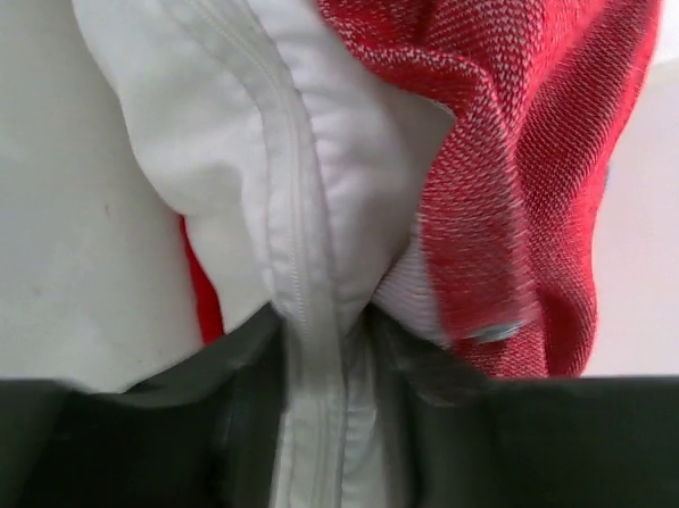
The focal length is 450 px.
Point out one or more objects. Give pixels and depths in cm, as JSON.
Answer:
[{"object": "white pillow", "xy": [266, 121], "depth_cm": 10.5}, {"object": "red pillowcase", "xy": [527, 144], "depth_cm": 11.4}]

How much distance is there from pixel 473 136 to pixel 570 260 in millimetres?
50

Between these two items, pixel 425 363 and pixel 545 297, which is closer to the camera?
pixel 425 363

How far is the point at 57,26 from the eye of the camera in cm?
15.7

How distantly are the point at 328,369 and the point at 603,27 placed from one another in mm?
111

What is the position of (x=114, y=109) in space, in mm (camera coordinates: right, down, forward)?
(-88, -57, 174)

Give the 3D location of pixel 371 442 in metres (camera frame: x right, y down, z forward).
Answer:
(0.008, 0.049, 0.115)

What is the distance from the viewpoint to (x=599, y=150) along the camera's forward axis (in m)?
0.113

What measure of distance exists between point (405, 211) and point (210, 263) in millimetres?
66

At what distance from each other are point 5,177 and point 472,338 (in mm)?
145

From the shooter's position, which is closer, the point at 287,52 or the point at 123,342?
the point at 287,52

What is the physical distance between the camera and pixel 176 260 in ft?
0.624

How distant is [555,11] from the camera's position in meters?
0.094

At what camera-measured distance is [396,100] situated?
10.4 centimetres

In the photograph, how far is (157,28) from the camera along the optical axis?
10.8 cm

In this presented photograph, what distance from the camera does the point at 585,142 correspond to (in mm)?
113

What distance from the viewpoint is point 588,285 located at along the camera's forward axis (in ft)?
0.403

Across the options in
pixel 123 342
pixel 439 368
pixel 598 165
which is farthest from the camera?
pixel 123 342
